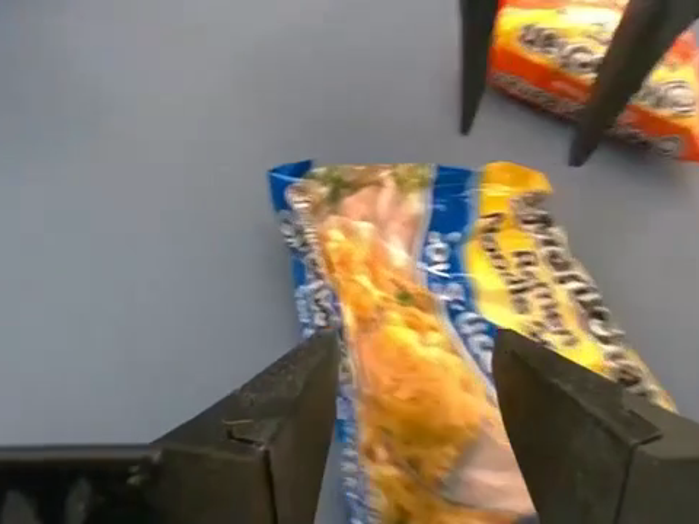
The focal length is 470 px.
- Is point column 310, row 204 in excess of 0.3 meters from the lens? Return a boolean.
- False
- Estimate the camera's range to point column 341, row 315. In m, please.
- 0.124 meters.
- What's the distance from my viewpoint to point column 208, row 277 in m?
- 0.161 meters.
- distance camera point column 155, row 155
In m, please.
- 0.182 meters.
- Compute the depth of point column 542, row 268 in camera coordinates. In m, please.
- 0.143 meters.
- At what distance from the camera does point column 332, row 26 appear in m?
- 0.247 meters.
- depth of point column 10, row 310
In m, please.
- 0.142 meters.
